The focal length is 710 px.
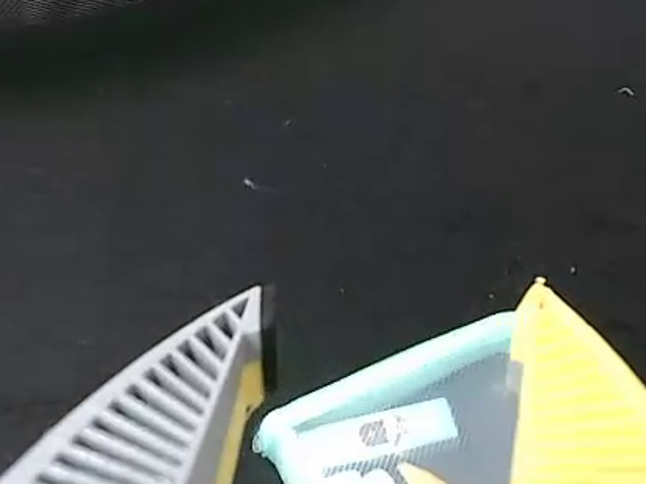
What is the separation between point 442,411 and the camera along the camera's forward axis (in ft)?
0.95

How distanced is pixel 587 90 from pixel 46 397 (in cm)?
30.6

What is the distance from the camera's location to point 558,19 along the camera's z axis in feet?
1.36

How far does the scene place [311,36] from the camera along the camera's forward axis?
16.64 inches

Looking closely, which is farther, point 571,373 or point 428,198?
point 428,198

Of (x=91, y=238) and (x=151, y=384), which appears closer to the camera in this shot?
(x=151, y=384)

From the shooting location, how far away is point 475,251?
1.078ft

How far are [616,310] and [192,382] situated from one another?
0.25 meters

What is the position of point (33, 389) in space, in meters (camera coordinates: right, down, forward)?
(-0.122, 0.062, 0.304)

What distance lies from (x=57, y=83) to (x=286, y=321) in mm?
219

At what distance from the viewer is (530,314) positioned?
13.3cm

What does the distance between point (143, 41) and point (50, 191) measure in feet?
0.40

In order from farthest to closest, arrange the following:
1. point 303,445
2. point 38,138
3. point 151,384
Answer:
point 38,138 > point 303,445 > point 151,384

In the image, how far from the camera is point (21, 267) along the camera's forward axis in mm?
342

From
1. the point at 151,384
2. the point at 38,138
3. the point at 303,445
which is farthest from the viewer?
the point at 38,138

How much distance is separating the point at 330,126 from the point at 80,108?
0.15 metres

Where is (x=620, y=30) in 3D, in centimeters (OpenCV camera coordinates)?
(16.9, -12.1, 40.5)

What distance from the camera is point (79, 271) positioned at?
0.34 m

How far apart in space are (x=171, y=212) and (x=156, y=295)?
0.159ft

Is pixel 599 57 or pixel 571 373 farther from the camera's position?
pixel 599 57

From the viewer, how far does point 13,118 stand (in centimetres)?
40.4

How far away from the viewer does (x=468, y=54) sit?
404mm

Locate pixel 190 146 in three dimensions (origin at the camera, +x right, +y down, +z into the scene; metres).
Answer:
(-0.071, -0.052, 0.380)
